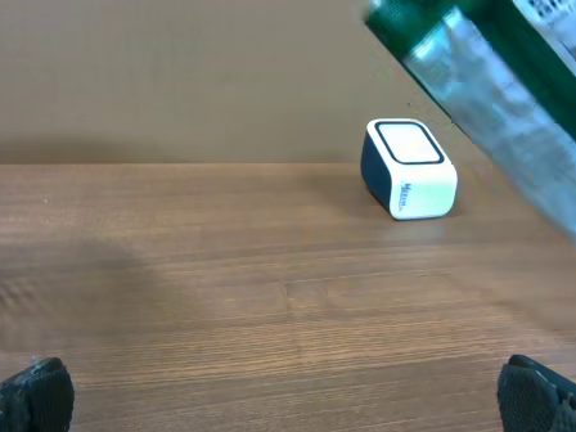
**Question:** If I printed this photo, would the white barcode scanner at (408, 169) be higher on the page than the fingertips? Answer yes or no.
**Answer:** yes

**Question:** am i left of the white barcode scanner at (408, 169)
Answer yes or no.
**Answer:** yes

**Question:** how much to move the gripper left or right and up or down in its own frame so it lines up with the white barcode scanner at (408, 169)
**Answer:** right: 13.6 centimeters, down: 7.3 centimeters

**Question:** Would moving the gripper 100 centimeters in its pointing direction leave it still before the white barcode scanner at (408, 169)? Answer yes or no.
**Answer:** no

